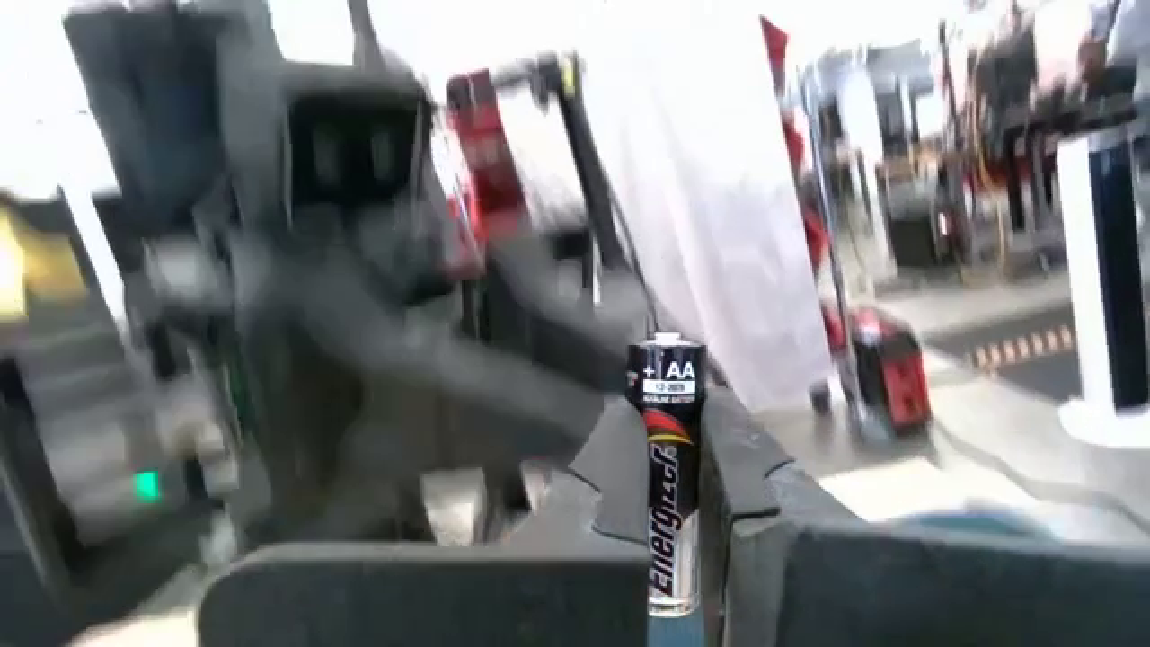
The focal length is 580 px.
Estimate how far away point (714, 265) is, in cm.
190.4
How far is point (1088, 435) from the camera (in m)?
1.86
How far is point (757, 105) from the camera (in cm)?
182.4
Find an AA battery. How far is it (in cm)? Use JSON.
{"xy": [669, 358], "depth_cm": 10.1}
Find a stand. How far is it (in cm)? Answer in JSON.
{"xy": [1107, 416], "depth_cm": 186.1}
